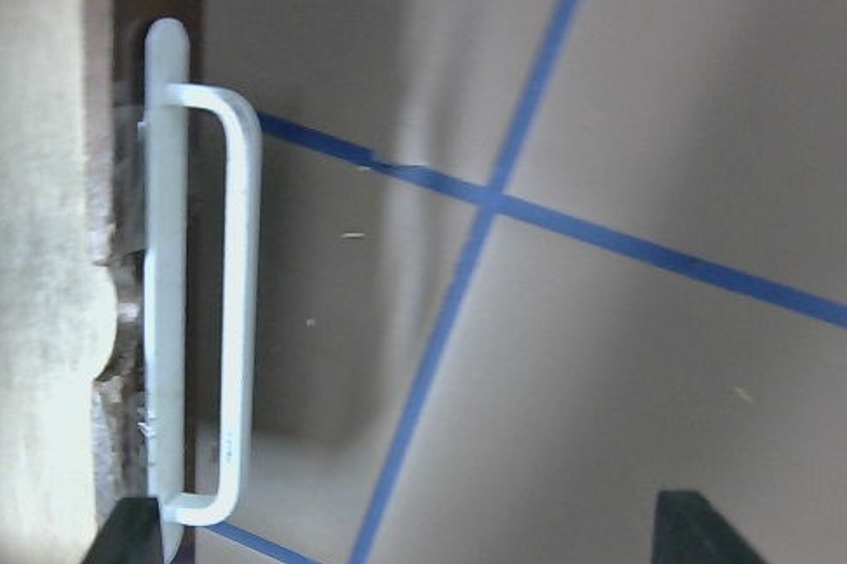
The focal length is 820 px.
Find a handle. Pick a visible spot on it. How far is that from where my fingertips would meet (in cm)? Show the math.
Where the fingertips would meet: pixel (405, 511), depth ≈ 15.9 cm
Handle: pixel (171, 94), depth ≈ 27.4 cm
Forward = object depth - fingertip depth = 27.4 - 15.9 = 11.5 cm
Right of the fingertips ≈ -7.0 cm
Down from the fingertips ≈ -11.2 cm
Straight-line distance = √(forward² + right² + down²) = √(11.5² + (-7.0)² + (-11.2)²) = 17.5 cm
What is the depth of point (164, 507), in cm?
31.2
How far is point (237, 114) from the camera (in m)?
0.272
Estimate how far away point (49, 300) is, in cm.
34.2
